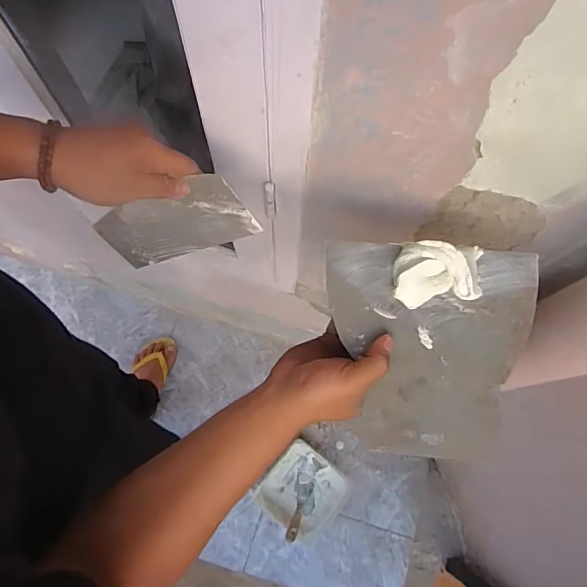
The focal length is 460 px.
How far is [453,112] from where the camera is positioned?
35.1 centimetres

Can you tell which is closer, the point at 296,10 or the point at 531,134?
the point at 296,10

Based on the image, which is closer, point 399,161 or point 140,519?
point 140,519

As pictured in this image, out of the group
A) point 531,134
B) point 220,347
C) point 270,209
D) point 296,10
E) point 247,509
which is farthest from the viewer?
point 220,347

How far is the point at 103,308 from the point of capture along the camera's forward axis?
1341 millimetres

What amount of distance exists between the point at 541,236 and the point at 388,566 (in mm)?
1046

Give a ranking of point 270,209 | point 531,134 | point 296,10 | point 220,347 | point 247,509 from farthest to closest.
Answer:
point 220,347 > point 247,509 > point 270,209 > point 531,134 > point 296,10

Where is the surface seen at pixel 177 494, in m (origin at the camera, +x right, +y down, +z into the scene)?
(-0.097, 0.167, 0.381)

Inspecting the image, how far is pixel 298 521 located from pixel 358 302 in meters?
0.913

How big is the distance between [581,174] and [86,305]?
1.299 meters

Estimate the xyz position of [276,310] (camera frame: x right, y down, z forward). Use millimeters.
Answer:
(-39, 39, 1054)

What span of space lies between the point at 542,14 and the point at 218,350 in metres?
1.176

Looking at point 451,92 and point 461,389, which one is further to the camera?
point 461,389

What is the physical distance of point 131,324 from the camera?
1341mm

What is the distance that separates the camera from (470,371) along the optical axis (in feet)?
1.305

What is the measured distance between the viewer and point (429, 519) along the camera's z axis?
1.179m

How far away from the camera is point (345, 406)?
1.255ft

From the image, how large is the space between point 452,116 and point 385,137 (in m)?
0.065

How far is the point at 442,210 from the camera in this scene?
0.475m

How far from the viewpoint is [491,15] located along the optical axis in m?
0.271

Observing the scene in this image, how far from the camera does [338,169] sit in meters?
0.470

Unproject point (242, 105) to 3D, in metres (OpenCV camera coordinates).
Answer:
(-0.047, -0.171, 0.416)

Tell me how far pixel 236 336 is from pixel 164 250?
0.847m
